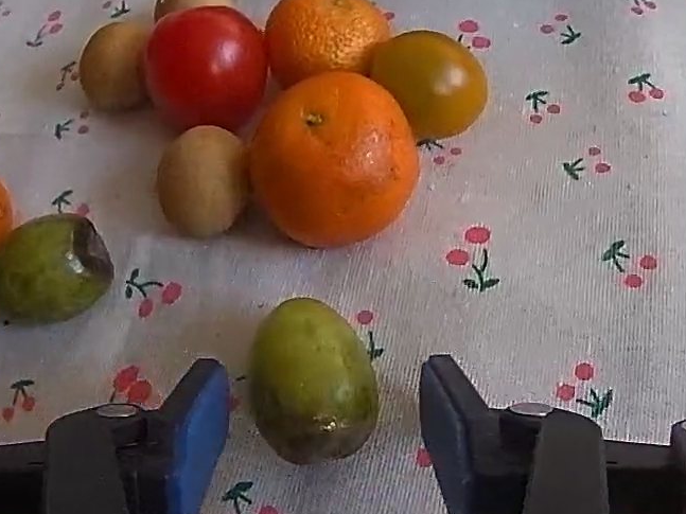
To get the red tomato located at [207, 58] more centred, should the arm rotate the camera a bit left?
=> yes
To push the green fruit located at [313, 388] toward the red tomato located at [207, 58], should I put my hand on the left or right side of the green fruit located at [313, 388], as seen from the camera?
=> right
